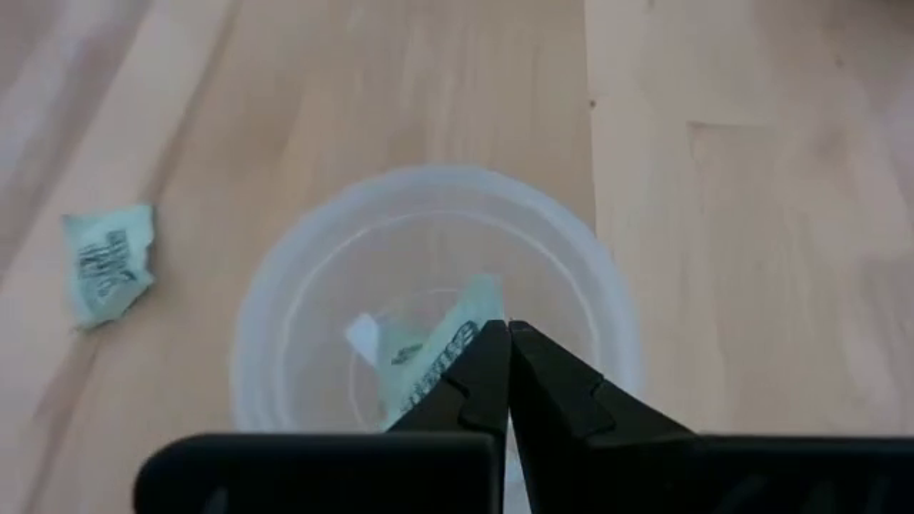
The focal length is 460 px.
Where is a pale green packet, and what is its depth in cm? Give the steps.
Location: (109, 236)
Opposite edges: (72, 270), (146, 263)
Apparent span = √((146 - 72)² + (270 - 263)²) = 74 px
Actual span ≈ 3.0 cm
Depth = focal length × actual span / apparent span = 460 × 3.0 / 74 = 18.6 cm
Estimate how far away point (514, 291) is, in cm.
17.4
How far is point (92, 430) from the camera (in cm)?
15.9
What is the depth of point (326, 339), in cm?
16.1
